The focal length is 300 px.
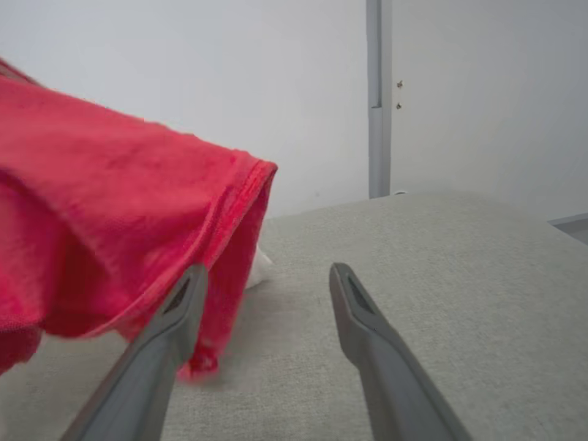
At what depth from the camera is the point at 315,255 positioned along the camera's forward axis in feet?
1.064

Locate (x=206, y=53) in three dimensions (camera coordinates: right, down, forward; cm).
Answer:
(-14.0, -26.7, 46.5)

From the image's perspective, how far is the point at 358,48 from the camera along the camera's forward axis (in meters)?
0.511

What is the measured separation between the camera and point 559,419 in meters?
0.173

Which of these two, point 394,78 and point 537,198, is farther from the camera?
point 537,198

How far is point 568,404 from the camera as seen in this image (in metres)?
0.180

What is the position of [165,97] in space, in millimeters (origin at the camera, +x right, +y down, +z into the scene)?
(-214, -206, 481)

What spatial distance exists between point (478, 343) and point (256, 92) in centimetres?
45.9

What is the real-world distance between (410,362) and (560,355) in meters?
0.206

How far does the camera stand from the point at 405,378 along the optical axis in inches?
2.68

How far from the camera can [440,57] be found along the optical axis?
57.6cm

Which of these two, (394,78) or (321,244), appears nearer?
(321,244)

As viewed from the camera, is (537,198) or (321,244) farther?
(537,198)

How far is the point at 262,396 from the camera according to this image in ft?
0.640

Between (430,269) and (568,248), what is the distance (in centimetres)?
13.9

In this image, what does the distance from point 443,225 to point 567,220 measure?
27.25 inches

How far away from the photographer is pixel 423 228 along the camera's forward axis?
0.357 metres

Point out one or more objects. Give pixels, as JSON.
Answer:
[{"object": "red hem", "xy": [237, 208]}]
